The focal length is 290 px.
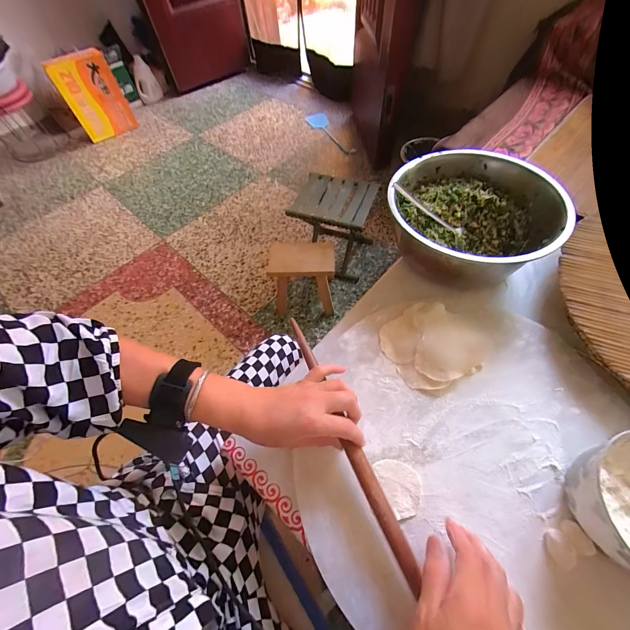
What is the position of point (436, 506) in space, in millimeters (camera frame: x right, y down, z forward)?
(139, 218, 332)

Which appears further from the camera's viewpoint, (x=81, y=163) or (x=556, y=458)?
(x=81, y=163)

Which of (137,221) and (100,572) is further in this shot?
(137,221)

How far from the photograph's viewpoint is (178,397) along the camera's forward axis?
303mm

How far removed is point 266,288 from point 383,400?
37.93 inches

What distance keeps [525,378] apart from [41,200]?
2.400 m

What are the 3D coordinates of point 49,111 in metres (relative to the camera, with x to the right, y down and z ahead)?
(-1.725, -1.323, 1.886)

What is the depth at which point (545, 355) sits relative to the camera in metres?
0.421

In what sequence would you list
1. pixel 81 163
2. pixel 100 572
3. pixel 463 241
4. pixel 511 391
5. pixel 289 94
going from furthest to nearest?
pixel 289 94
pixel 81 163
pixel 463 241
pixel 511 391
pixel 100 572

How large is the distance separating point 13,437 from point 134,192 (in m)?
1.793

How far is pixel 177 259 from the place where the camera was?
1.392 m

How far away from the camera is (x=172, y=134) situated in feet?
6.480

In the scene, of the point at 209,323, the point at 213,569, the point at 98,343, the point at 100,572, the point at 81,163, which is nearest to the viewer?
the point at 100,572

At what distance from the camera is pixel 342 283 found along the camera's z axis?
1266 millimetres

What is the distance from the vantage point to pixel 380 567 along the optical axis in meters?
0.304

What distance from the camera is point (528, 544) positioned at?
311 mm

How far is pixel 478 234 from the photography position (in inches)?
20.77

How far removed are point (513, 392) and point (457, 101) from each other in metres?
1.632

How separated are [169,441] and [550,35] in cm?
174.9

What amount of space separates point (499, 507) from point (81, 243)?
191.0cm

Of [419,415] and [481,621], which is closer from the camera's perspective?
[481,621]

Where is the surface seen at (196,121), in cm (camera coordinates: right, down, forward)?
(-80.5, -132.0, 198.0)

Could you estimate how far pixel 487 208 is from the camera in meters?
0.516
